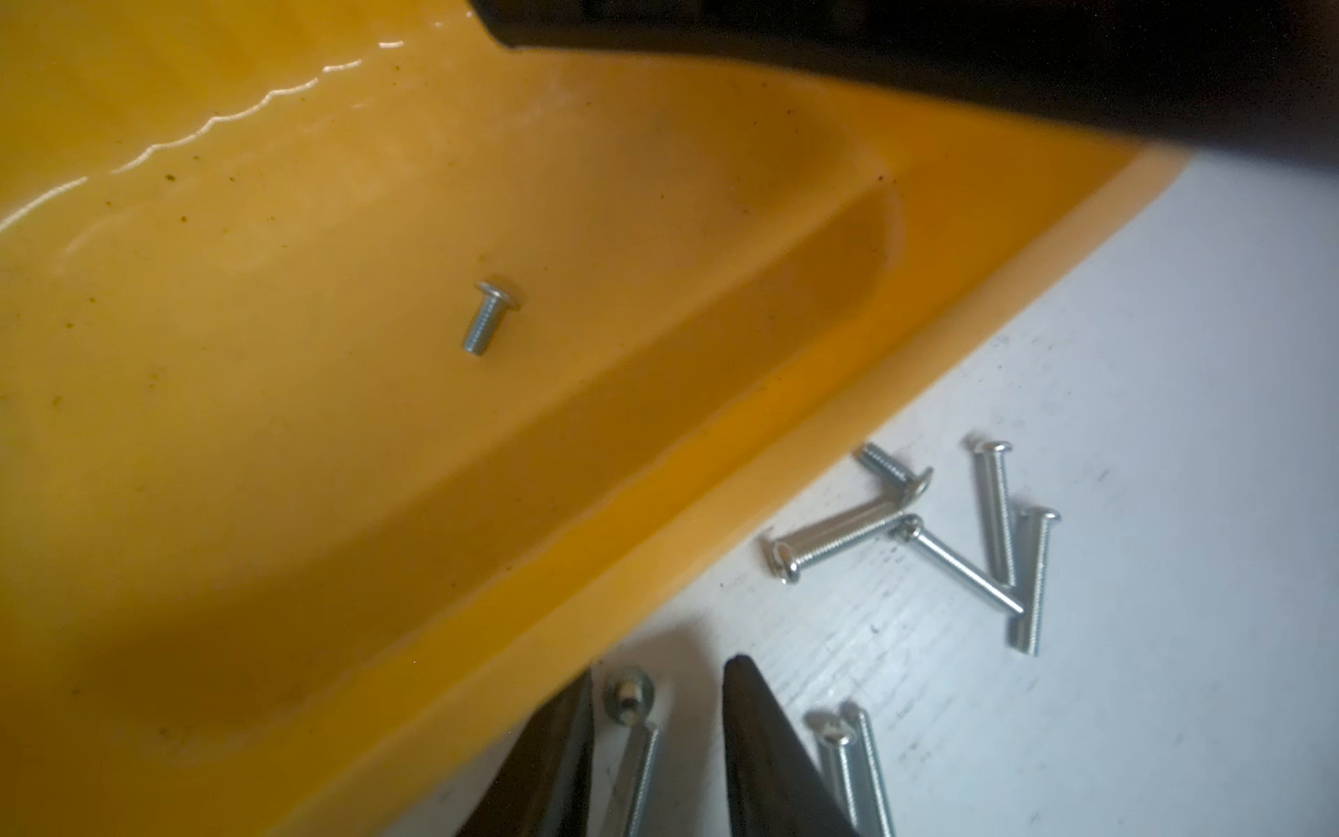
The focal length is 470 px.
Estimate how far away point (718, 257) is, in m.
0.126
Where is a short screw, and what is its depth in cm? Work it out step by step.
Location: (499, 300)
Edges: (465, 336), (502, 290)
Size in pixels = sqrt((502 - 465)**2 + (336 - 290)**2) = 59 px
True size ~ 1.4 cm
Distance from the camera = focal length * true size / size in pixels = 470 * 1.4 / 59 = 11.2 cm
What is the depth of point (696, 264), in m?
0.125
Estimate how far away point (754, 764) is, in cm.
6.8
